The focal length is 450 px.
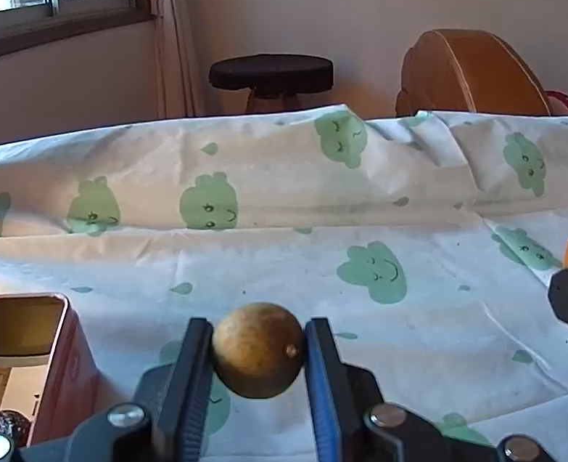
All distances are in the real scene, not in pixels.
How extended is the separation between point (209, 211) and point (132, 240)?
0.063 metres

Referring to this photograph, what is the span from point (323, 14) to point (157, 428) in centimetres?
245.8

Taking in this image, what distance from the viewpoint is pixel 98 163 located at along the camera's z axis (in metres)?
0.334

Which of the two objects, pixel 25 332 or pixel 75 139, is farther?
pixel 75 139

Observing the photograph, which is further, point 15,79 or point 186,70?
point 186,70

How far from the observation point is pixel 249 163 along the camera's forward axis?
34.6 centimetres

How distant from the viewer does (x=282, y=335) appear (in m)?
0.107

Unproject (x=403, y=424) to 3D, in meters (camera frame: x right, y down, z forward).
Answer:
(0.023, 0.037, 0.076)

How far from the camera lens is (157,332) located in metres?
0.230

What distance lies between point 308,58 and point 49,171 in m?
1.959

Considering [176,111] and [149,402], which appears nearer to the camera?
[149,402]

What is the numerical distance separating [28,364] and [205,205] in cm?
17.7

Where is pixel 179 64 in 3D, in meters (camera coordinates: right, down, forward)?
(-0.530, -0.854, 2.119)

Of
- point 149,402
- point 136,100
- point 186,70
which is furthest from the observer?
point 186,70

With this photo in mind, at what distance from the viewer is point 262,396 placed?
10.7 centimetres

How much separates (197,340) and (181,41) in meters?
2.288

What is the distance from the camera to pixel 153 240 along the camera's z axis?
11.92 inches

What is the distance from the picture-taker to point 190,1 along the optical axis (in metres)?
2.218

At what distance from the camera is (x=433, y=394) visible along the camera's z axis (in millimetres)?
195

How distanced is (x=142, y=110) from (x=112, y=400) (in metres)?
2.109

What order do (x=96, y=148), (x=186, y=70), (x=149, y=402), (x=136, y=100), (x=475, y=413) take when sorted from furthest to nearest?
(x=186, y=70)
(x=136, y=100)
(x=96, y=148)
(x=475, y=413)
(x=149, y=402)

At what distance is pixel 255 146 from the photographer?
35.3 centimetres

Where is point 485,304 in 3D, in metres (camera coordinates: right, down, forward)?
(0.125, 0.045, 0.251)
